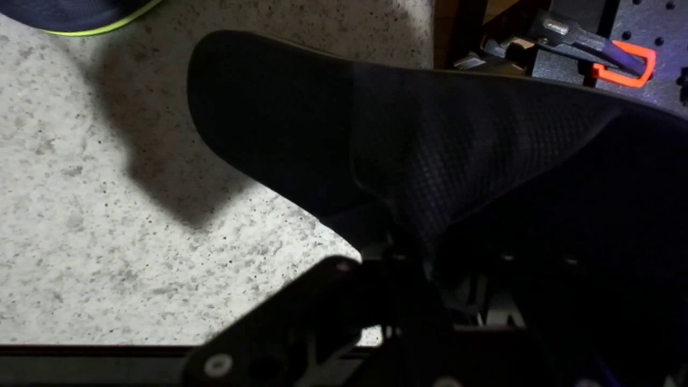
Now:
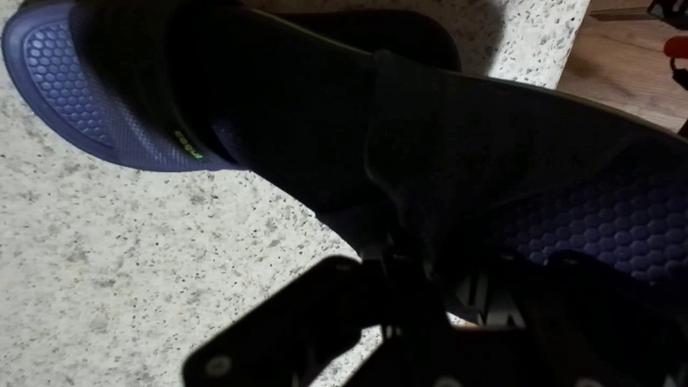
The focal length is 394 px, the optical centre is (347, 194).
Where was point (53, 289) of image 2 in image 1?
[28, 190]
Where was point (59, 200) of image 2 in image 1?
[20, 89]
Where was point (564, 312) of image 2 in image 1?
on the gripper
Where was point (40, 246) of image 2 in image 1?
[10, 144]
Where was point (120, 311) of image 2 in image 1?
[93, 200]
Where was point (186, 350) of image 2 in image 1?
[164, 232]
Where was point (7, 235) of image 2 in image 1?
out of view
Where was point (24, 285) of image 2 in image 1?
[1, 191]
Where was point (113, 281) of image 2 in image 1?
[81, 167]
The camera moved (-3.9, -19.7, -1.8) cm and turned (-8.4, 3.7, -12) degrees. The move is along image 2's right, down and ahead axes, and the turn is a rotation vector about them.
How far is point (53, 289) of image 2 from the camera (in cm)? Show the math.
Same point in image 1: (28, 190)
Lens distortion: small
Without the rotation = (28, 190) rotated by (8.4, -3.7, 12) degrees = (-11, 55)
Shift in y = 55 - 289 = -234 px
Pixels from centre = 55 - 194 = -139 px
Depth = (focal length * move down - pixels from centre * move ahead) / shift = (394 * (-19.7) - (-139) * (-1.8)) / (-234) = (-7761.8 - 250.2) / (-234) = -8012 / (-234) = 34.2 cm
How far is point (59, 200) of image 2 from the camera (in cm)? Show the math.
Same point in image 1: (20, 89)
Lens distortion: small
Without the rotation = (20, 89) rotated by (8.4, -3.7, 12) degrees = (-10, -63)
Shift in y = -63 - 200 = -263 px
Pixels from centre = -63 - 194 = -257 px
Depth = (focal length * move down - pixels from centre * move ahead) / shift = (394 * (-19.7) - (-257) * (-1.8)) / (-263) = (-7761.8 - 462.6) / (-263) = -8224.4 / (-263) = 31.3 cm
